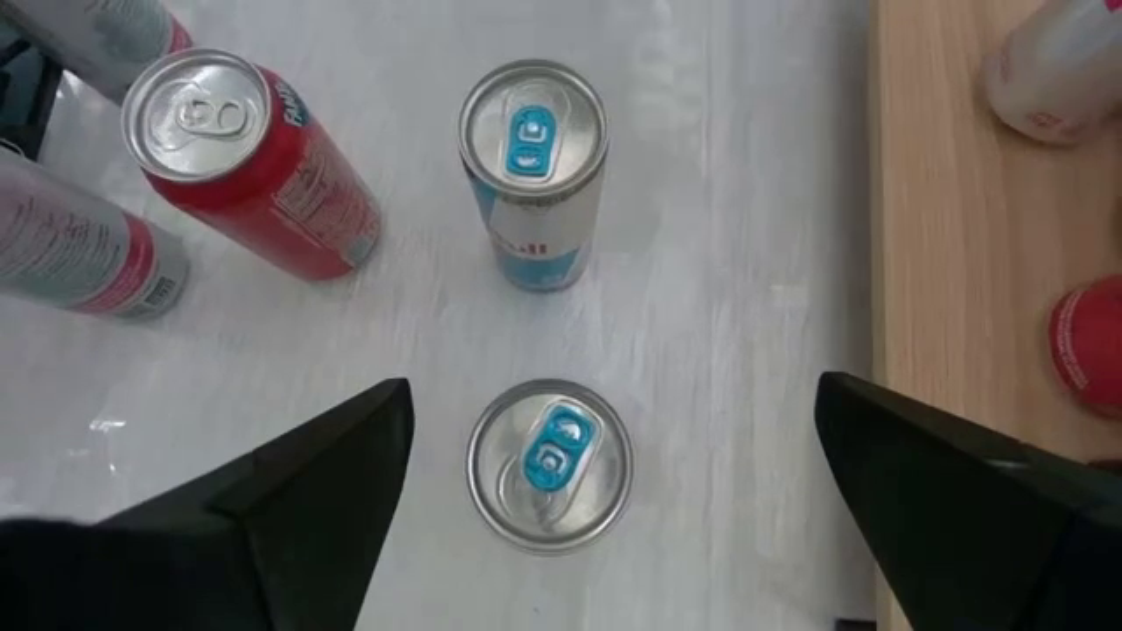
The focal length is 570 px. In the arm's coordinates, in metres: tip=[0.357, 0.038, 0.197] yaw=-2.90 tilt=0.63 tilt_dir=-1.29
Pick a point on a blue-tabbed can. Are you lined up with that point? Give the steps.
Blue-tabbed can: at (547, 460)
Going straight down, the gripper lands at: (602, 437)
Error right in the picture ≈ -0.016 m
Error up in the picture ≈ -0.006 m
Picture right, in the arm's axes = (cos(yaw), sin(yaw)) = (cos(-2.90), sin(-2.90)) = (-0.971, -0.239)
Picture up, in the arm's axes = (-sin(yaw), cos(yaw)) = (0.239, -0.971)
Move = error right × picture right + error up × picture up = -0.016 × (-0.971, -0.239) + (-0.006) × (0.239, -0.971) = (0.014, 0.010) m
Target = tip + move = (0.357, 0.038) + (0.014, 0.010) = (0.371, 0.048) m
Length of the move = √(0.014² + 0.010²) = 0.017 m
Lined up (within 0.02 m)? 0.017 < 0.02, so yes
